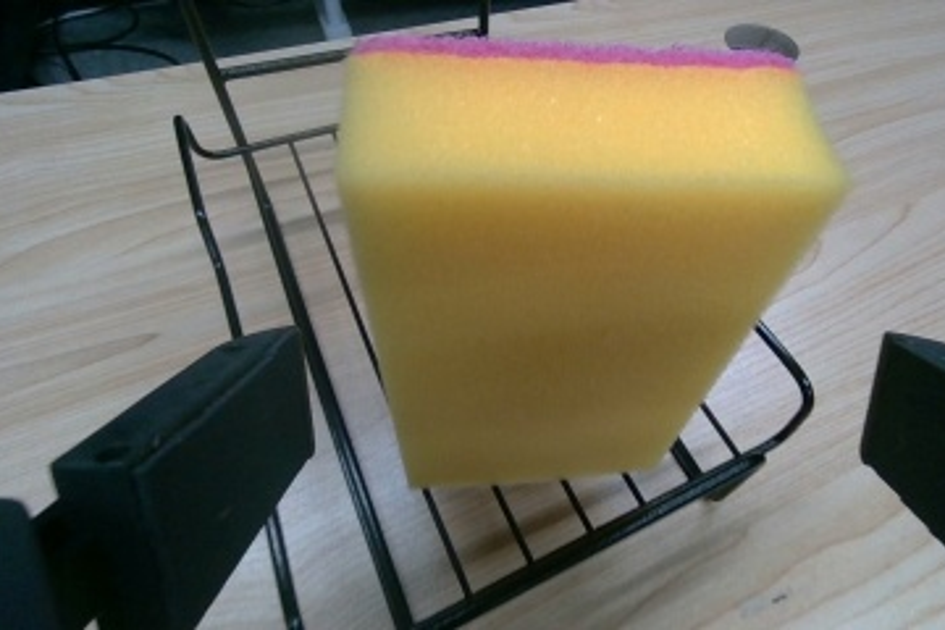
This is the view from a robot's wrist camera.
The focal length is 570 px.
(1) From the camera, how far is the rack (cm)? Number only.
Solution: 22.0
(2) Give me the depth of the sponge. Answer in cm. Number only.
Solution: 8.3
(3) How wide is the sponge, so I know how far to open the claw (cm)? Number only.
Solution: 6.6
